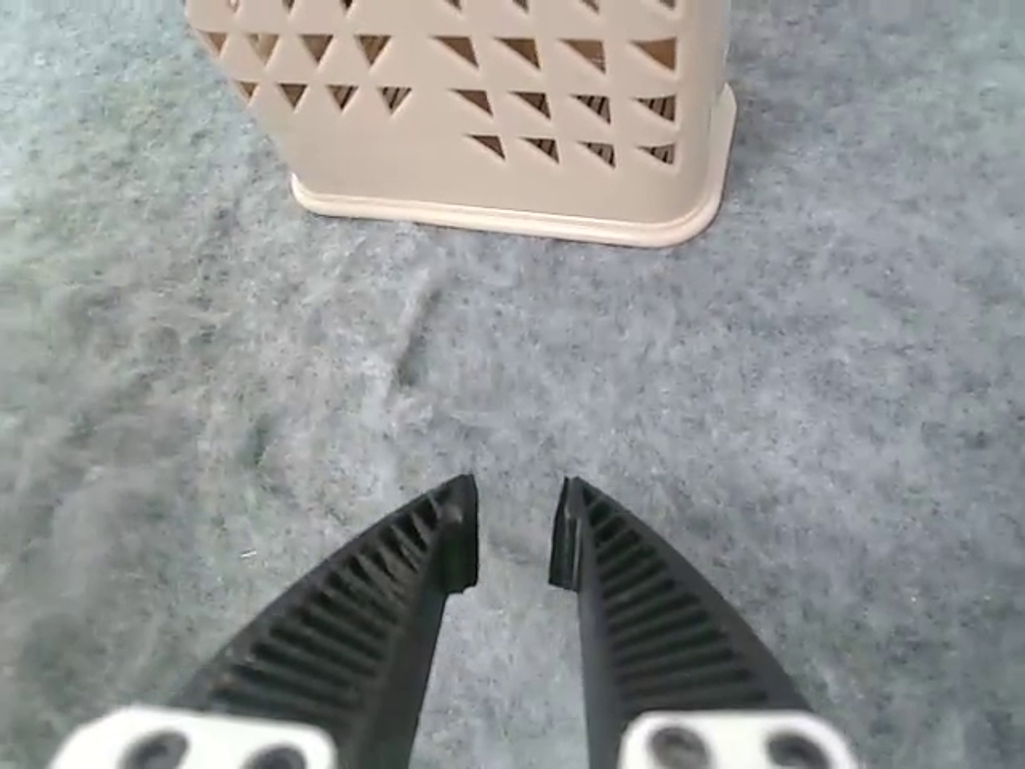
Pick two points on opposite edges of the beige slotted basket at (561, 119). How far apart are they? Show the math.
Physical span: about 14.4 cm
Edge pixels: (260, 123), (732, 123)
Span in pixels = 732 - 260 = 472 px
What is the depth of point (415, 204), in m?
0.231
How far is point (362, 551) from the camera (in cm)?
10.8
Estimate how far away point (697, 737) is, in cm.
7.4
